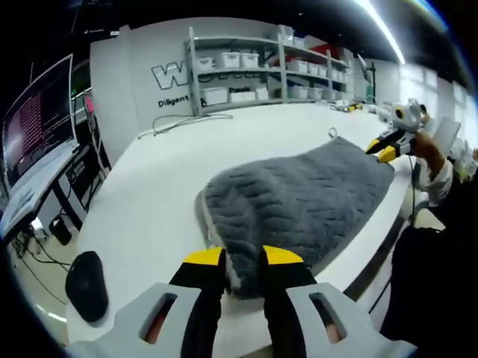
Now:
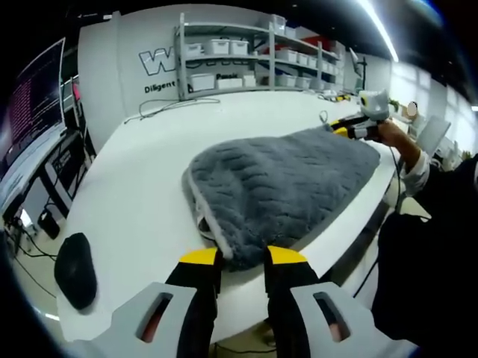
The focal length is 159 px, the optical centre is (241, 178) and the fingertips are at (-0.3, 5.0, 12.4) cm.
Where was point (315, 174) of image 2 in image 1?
[329, 198]
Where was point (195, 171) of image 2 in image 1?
[209, 197]
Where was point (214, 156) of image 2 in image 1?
[228, 182]
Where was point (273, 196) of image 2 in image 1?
[286, 226]
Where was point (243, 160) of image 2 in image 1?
[257, 187]
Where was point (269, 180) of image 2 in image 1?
[283, 208]
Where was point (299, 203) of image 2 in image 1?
[312, 232]
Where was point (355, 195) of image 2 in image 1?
[368, 217]
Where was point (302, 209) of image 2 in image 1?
[315, 237]
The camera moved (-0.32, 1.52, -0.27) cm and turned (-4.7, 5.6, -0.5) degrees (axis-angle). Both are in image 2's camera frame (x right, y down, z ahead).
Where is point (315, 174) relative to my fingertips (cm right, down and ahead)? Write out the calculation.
Same point in image 1: (329, 198)
Lens distortion: too large to triangulate
Depth ≈ 17.8 cm
Right of the camera ≈ 8.9 cm
Down from the camera ≈ -0.5 cm
Offset = (right, down, depth) − fingertips = (8.9, -0.5, 17.8) − (-0.3, 5.0, 12.4) = (9.2, -5.5, 5.4) cm
Between the fingers? no
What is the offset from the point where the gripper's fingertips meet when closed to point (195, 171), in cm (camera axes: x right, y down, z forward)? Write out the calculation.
Same point in image 1: (209, 197)
Lens distortion: small
Corrected for the turn = (209, 197) rotated by (4.7, -5.6, 0.5) degrees = (193, 184)
Shift in y = 184 − 171 = 13 px
Pixels from centre = 184 − 178 = 6 px
Depth = (focal length × move down − pixels from centre × move ahead) ÷ shift = (159 × 1.52 − 6 × (-0.27)) ÷ 13 = (241.68 − (-1.62)) ÷ 13 = 243.3 ÷ 13 = 18.7 cm
Right of the camera ≈ -5.7 cm
Down from the camera ≈ -0.9 cm
Offset = (right, down, depth) − fingertips = (-5.7, -0.9, 18.7) − (-0.3, 5.0, 12.4) = (-5.4, -5.9, 6.3) cm
Between the fingers? no
